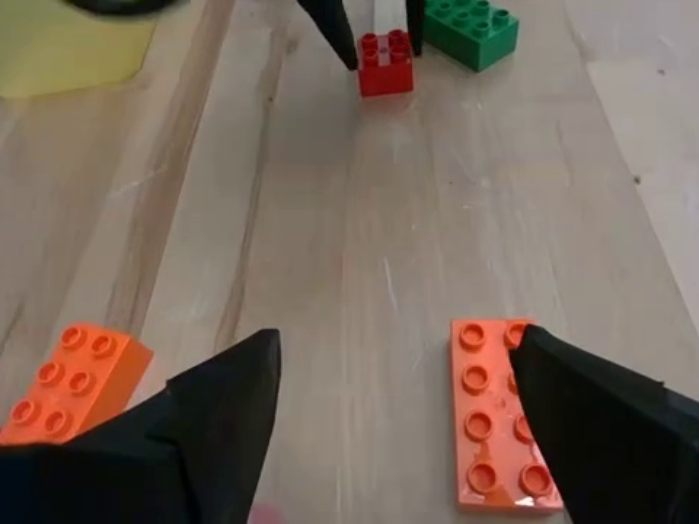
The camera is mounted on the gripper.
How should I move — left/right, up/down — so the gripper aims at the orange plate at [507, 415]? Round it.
2 inches to the right and 2 inches down
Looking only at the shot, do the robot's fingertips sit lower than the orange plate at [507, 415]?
no
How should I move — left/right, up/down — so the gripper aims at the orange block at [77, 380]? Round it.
5 inches to the left and 2 inches down
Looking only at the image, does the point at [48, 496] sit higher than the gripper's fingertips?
no
